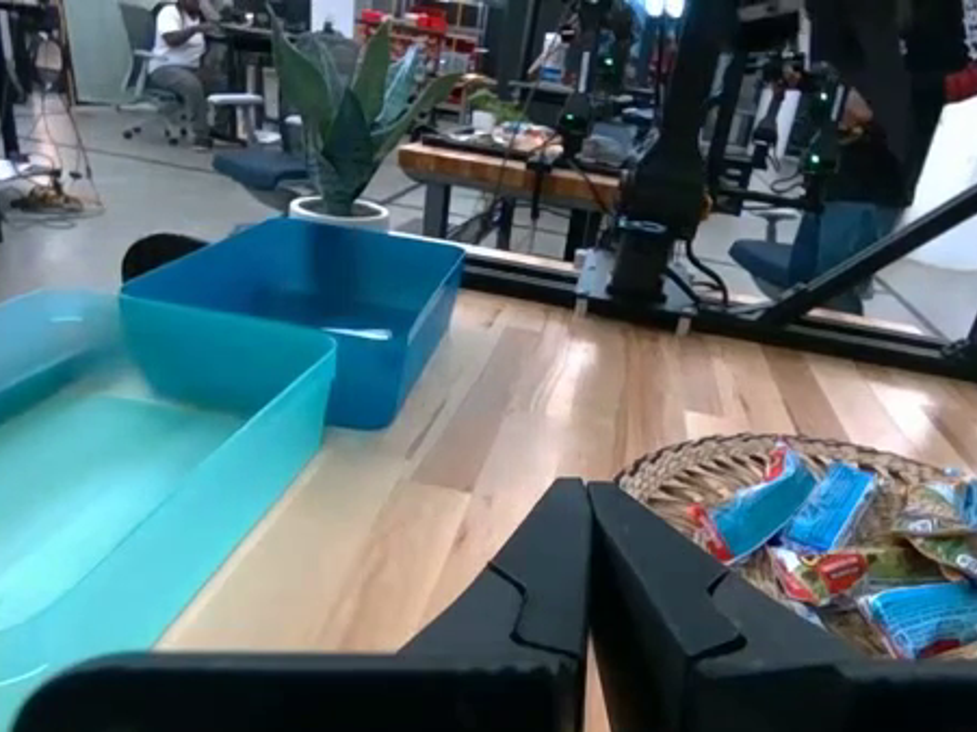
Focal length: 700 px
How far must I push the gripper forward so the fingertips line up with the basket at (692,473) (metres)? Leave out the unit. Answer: 0.318
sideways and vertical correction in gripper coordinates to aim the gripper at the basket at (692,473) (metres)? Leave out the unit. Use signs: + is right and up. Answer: [0.093, -0.148]
